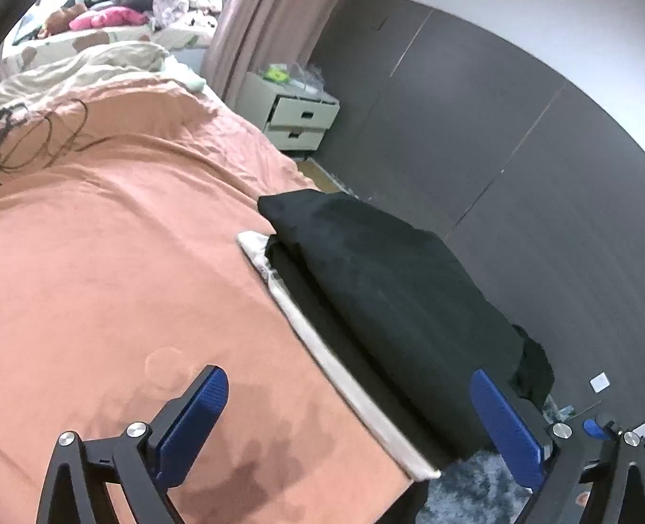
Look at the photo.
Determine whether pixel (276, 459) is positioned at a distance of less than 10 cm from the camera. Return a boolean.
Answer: false
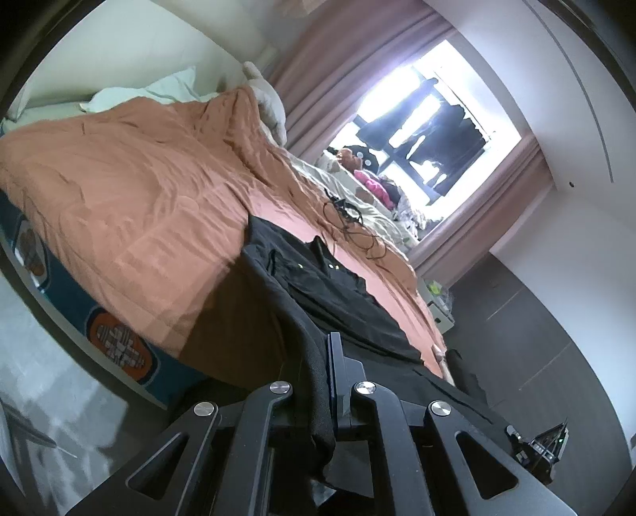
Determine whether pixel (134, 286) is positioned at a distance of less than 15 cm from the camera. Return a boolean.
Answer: false
